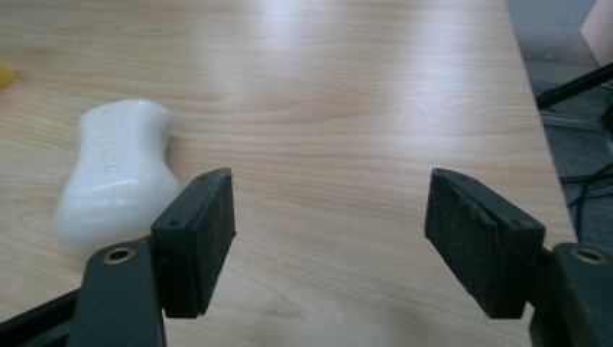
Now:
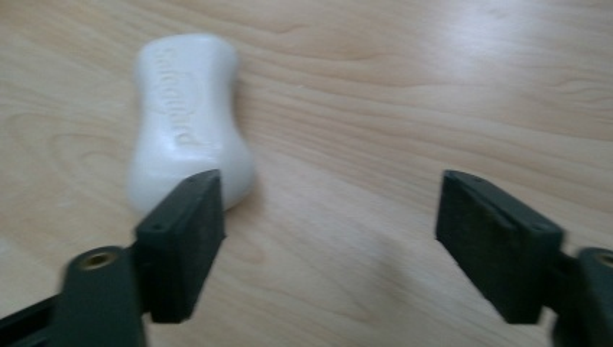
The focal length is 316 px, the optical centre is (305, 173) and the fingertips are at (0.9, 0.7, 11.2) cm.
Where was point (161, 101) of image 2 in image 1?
[95, 146]
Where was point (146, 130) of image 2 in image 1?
[78, 169]
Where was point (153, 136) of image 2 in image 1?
[84, 172]
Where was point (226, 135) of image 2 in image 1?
[152, 165]
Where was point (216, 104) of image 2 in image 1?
[144, 143]
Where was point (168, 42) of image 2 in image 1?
[106, 107]
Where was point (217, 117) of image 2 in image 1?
[144, 152]
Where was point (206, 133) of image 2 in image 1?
[133, 163]
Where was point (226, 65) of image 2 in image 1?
[156, 117]
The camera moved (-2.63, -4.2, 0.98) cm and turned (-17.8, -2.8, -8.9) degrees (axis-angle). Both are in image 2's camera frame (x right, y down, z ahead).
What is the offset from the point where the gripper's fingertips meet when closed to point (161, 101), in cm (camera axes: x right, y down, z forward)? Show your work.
Match in image 1: (95, 146)
Lens distortion: small
Without the rotation = (95, 146) rotated by (17.8, 2.8, 8.9) degrees = (113, 9)
Shift in y = 9 - 101 = -92 px
Pixels from centre = 9 - 173 = -164 px
Depth = (focal length × move down - pixels from centre × move ahead) / shift = (316 × (-4.2) - (-164) × 0.98) / (-92) = (-1327.2 - (-160.72)) / (-92) = -1166.48 / (-92) = 12.7 cm
Right of the camera = (x - centre x) × depth / focal length = (161 - 305) × 12.7 / 316 = -5.8 cm
Down from the camera = (y - centre y) × depth / focal length = (101 - 173) × 12.7 / 316 = -2.9 cm
From the fingertips = (right, down, depth) - fingertips = (-5.8, -2.9, 12.7) - (0.9, 0.7, 11.2) = (-6.7, -3.6, 1.5) cm
Would closing now pinch that exact spot? no
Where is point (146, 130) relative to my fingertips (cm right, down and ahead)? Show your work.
Match in image 1: (78, 169)
Lens distortion: small
Without the rotation = (78, 169) rotated by (17.8, 2.8, 8.9) degrees = (97, 33)
Shift in y = 33 - 130 = -97 px
Pixels from centre = 33 - 173 = -140 px
Depth = (focal length × move down - pixels from centre × move ahead) / shift = (316 × (-4.2) - (-140) × 0.98) / (-97) = (-1327.2 - (-137.2)) / (-97) = -1190 / (-97) = 12.3 cm
Right of the camera = (x - centre x) × depth / focal length = (146 - 305) × 12.3 / 316 = -6.2 cm
Down from the camera = (y - centre y) × depth / focal length = (130 - 173) × 12.3 / 316 = -1.7 cm
From the fingertips = (right, down, depth) - fingertips = (-6.2, -1.7, 12.3) - (0.9, 0.7, 11.2) = (-7.1, -2.4, 1.1) cm
Would closing now pinch that exact spot? no
